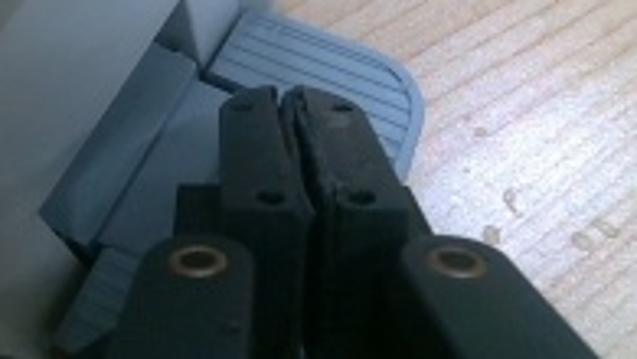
What's the camera's distance to the surface at (x=200, y=239)? Answer in a sentence.

Looking through the camera, the surface at (x=200, y=239) is about 73 millimeters away.

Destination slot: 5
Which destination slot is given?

Slot 5

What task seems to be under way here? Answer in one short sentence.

The gripper seems to be approaching or touching a grey ridged object, but the exact task isn't clear.

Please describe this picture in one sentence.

A black two-jawed gripper is seen close up in front of a grey plastic object with ridged parts, on a pale wood-grain surface.

is the surface at (x=37, y=66) nearer to camera compared to the surface at (x=537, y=73)

Yes.

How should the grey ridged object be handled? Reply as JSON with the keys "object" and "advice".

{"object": "grey ridged object", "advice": "Approach slowly and press or grip it gently, since it's unclear whether any of its parts move."}

